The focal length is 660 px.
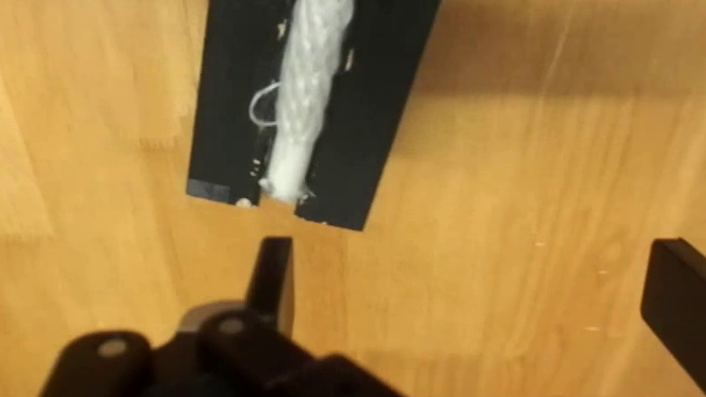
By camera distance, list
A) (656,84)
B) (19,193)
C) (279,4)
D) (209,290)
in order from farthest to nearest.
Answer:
(209,290) → (19,193) → (656,84) → (279,4)

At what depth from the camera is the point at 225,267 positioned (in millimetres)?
344

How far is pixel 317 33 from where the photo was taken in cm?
19.3

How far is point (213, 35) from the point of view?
0.673 ft

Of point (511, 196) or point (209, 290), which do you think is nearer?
point (511, 196)

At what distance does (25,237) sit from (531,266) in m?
0.260

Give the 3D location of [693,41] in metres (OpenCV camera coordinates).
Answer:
(0.131, -0.061, 0.253)

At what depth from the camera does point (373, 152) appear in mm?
226

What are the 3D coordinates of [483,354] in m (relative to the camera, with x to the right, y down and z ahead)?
(0.072, 0.087, 0.366)

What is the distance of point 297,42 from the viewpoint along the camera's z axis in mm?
198

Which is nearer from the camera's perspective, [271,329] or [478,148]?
[271,329]

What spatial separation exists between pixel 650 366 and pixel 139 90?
300 millimetres

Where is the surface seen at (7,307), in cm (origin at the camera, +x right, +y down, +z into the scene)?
(-19.8, 6.3, 37.8)

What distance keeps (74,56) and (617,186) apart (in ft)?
0.800

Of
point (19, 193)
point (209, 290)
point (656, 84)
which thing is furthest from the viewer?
point (209, 290)

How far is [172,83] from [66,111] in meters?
0.054

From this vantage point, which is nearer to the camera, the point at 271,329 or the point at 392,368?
the point at 271,329

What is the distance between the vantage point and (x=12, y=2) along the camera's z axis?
0.267 metres

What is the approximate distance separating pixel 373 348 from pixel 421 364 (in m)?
0.029

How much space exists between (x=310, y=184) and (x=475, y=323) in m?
0.158

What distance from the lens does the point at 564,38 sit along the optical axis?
0.257m

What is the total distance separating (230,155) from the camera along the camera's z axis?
23.1 cm

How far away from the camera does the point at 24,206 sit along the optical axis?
332mm
